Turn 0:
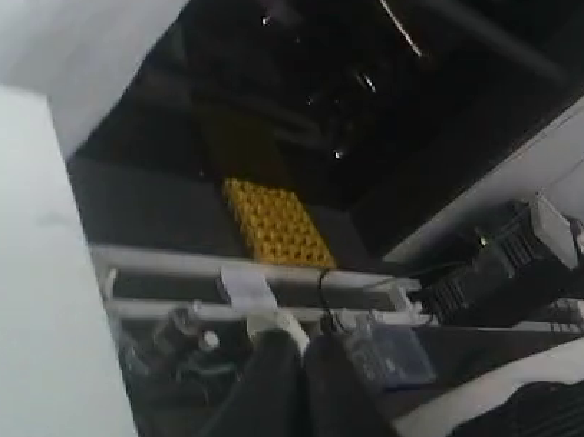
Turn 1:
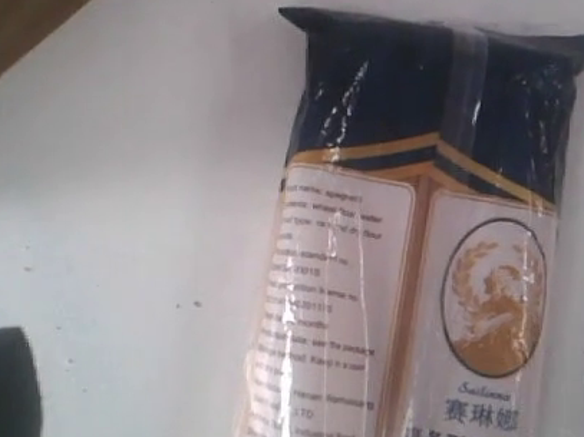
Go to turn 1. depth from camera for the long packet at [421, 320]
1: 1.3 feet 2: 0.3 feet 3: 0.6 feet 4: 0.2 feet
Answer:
3: 0.6 feet
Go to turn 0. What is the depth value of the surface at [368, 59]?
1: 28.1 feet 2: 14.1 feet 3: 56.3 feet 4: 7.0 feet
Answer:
4: 7.0 feet
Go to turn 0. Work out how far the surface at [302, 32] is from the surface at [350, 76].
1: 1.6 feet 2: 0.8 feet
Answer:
2: 0.8 feet
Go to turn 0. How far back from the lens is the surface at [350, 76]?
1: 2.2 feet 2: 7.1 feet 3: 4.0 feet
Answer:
2: 7.1 feet
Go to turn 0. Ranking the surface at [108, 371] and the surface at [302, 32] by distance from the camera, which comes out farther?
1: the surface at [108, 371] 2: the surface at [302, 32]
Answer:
2: the surface at [302, 32]
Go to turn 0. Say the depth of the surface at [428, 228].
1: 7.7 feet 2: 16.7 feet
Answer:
1: 7.7 feet
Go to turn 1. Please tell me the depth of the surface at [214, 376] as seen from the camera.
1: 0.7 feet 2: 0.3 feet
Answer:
1: 0.7 feet
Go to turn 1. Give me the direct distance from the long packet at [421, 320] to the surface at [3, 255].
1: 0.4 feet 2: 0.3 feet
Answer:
1: 0.4 feet
